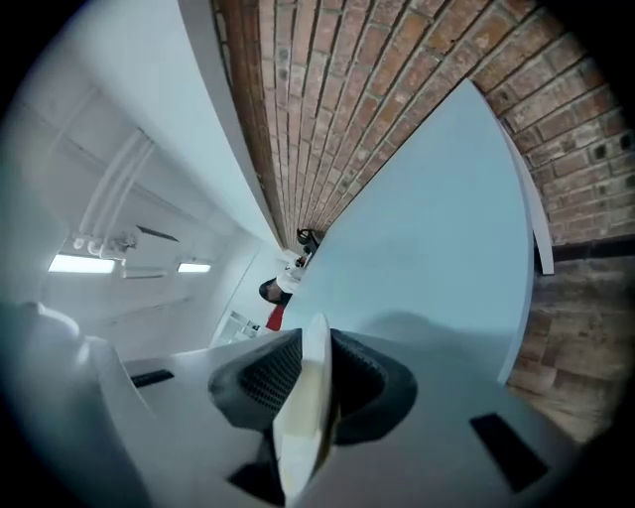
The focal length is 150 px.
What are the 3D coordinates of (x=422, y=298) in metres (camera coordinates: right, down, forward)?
(0.087, 0.033, 0.107)

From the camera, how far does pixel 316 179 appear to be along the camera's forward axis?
31.69 inches

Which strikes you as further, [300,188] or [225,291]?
[225,291]

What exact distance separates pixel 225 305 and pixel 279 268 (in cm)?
208.6

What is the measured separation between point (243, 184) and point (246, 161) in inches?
9.40

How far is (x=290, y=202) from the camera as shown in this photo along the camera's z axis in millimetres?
1303

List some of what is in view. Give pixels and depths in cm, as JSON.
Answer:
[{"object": "table", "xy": [427, 249], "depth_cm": 12.7}, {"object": "brick wall", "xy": [327, 120], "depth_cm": 42.8}]

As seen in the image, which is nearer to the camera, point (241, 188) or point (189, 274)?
point (241, 188)

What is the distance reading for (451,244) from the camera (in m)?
0.10

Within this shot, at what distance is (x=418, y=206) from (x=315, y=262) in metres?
0.82

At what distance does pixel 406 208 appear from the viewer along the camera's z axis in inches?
7.96

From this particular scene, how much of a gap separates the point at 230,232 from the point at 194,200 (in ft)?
6.65

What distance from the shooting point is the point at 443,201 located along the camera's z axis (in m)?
0.13

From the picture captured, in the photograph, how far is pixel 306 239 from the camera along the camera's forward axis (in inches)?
62.13

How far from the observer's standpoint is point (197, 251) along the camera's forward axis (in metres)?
3.22

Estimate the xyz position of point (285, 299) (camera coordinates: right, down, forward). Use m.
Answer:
(-0.329, 0.432, 1.527)

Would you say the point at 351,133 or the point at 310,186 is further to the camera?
the point at 310,186

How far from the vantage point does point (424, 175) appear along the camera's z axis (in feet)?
0.62
